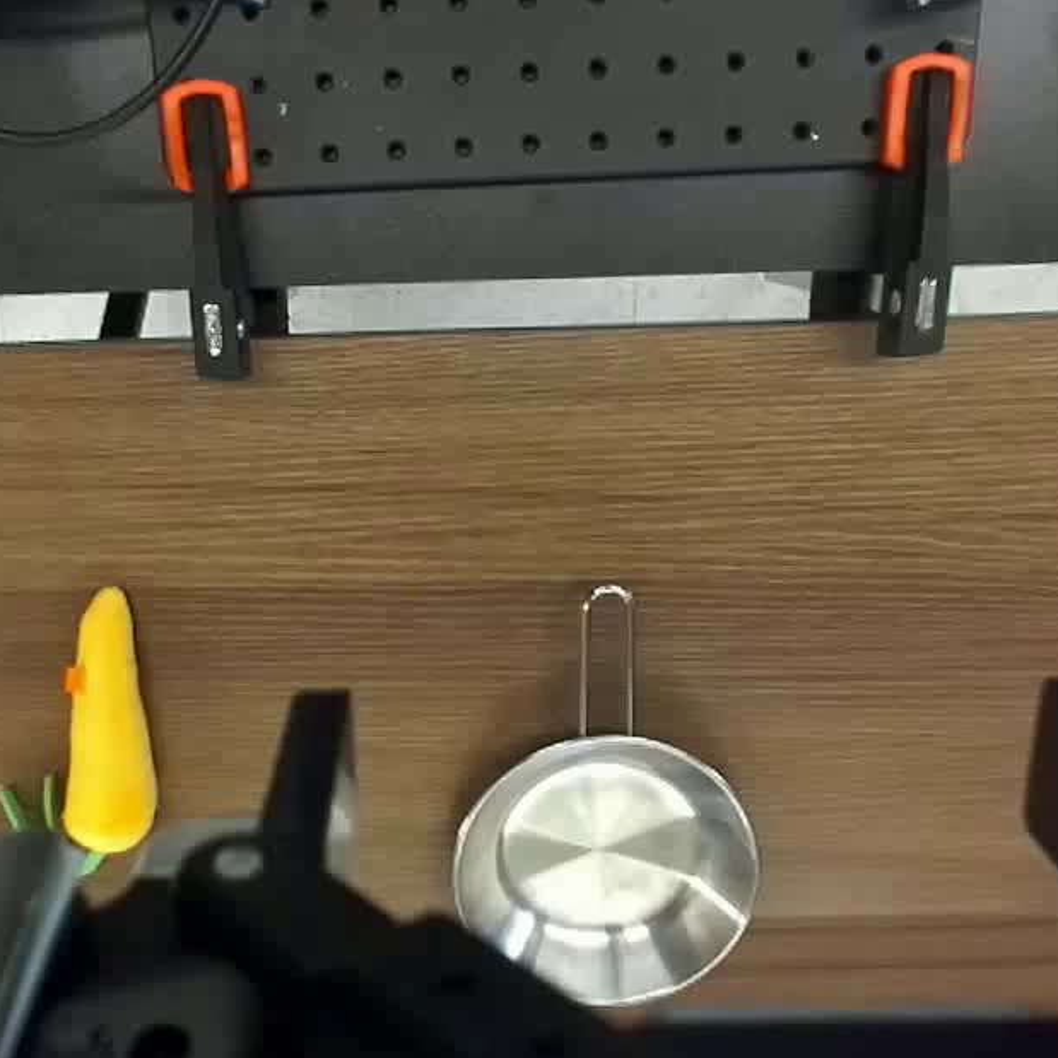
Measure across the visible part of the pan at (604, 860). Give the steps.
Physical size ≈ 11.8 cm
Opposite edges: (528, 754), (759, 881)
Size in pixels = √((759 - 528)² + (881 - 754)²) = 264 px
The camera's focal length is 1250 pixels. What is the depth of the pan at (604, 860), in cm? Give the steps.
Depth = focal length × physical size / size in pixels = 1250 × 11.8 / 264 = 55.9 cm
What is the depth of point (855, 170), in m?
0.47
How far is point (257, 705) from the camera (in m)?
0.56
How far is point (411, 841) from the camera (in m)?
0.58
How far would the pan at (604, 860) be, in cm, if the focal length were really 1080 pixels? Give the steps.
Depth = focal length × physical size / size in pixels = 1080 × 11.8 / 264 = 48.3 cm
